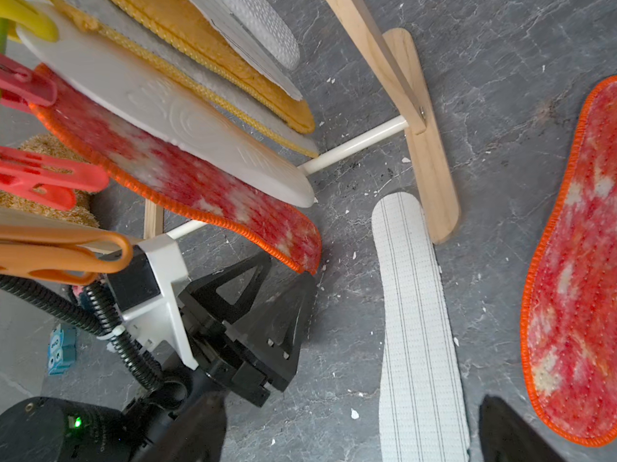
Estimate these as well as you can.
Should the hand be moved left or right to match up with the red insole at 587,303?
Pretty sure it's right.
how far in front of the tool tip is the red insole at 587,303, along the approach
About 11.8 centimeters.
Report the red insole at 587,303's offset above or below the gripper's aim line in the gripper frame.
The gripper should go 5.9 centimeters down.
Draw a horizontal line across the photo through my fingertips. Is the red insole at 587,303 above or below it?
The red insole at 587,303 appears above the fingertips in the photo.
